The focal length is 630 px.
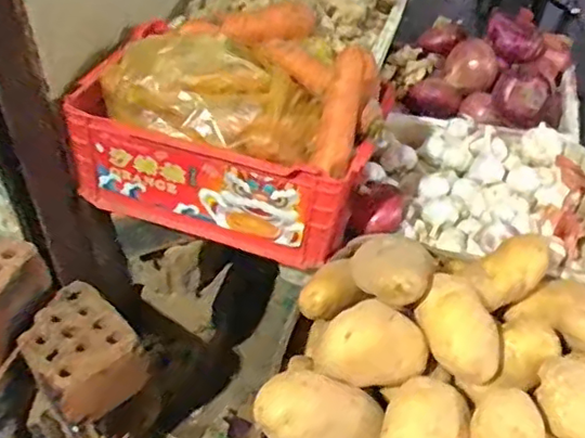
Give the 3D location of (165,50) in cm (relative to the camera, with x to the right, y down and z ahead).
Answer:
(-15.0, -19.8, 74.3)

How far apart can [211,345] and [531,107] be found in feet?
2.092

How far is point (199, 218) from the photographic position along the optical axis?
0.784 metres

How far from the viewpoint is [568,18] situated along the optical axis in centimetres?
219.3

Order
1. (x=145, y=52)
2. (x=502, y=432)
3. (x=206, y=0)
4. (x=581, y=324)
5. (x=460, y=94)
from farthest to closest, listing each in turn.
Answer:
(x=460, y=94) > (x=206, y=0) > (x=145, y=52) > (x=581, y=324) > (x=502, y=432)

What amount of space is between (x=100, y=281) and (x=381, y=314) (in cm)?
46.4

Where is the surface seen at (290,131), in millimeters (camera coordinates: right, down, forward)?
(-2, -100, 724)

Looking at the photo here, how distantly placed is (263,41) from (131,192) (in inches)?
10.11

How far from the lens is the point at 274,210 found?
740mm

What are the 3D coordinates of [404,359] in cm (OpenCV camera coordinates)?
(10.8, 13.5, 60.9)

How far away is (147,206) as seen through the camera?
2.591 feet

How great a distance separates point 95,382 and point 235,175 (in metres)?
0.279

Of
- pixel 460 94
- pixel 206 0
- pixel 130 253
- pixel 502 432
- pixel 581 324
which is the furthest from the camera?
pixel 460 94

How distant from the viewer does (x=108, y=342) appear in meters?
0.731

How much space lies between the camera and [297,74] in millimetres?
766

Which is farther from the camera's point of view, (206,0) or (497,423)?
(206,0)

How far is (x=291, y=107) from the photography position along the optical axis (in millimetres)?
749

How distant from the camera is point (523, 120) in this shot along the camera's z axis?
1.009 meters

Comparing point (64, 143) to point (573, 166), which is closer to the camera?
point (64, 143)

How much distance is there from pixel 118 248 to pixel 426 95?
58.0 centimetres

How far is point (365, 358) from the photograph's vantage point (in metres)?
0.596

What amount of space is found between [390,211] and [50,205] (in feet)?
1.426

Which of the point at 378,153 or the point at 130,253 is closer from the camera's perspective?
the point at 130,253
